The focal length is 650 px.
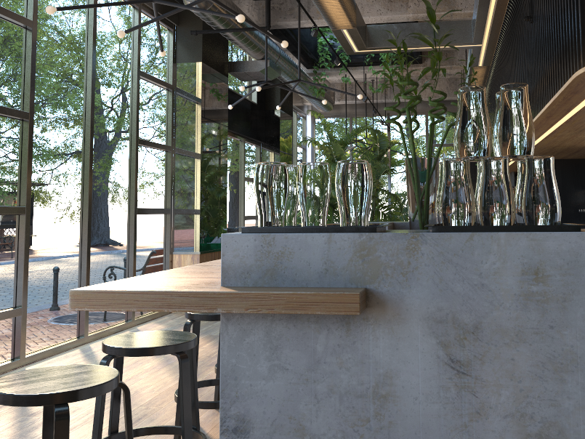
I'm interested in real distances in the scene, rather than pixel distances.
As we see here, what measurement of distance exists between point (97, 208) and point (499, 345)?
5851mm

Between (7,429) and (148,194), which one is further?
(148,194)

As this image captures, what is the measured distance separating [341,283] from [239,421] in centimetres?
48

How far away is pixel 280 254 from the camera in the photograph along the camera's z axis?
6.11 ft

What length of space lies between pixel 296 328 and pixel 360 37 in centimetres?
241

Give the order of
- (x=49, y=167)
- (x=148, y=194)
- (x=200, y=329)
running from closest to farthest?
(x=49, y=167) → (x=200, y=329) → (x=148, y=194)

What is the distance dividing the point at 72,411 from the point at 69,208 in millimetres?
2536

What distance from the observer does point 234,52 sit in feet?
35.7

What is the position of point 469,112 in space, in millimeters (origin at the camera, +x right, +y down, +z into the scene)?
(504, -303, 1785)

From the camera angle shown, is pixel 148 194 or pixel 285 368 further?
pixel 148 194

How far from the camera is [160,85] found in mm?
8246

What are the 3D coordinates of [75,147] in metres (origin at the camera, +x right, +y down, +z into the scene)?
(-2.14, -0.72, 6.54)

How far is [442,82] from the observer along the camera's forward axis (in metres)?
14.9

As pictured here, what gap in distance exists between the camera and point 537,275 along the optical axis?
5.56 feet

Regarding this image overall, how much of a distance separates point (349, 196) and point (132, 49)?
6409mm

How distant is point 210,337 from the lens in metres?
6.87

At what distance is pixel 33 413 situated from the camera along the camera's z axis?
4.41m

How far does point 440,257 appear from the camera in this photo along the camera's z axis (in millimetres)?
1755

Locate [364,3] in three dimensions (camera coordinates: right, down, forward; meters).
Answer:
(0.99, -3.01, 8.71)

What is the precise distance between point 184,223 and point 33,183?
2.83m

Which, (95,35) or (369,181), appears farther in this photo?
(95,35)

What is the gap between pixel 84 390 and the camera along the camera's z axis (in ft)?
7.27

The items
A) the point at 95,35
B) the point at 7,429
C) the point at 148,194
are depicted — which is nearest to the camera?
the point at 7,429
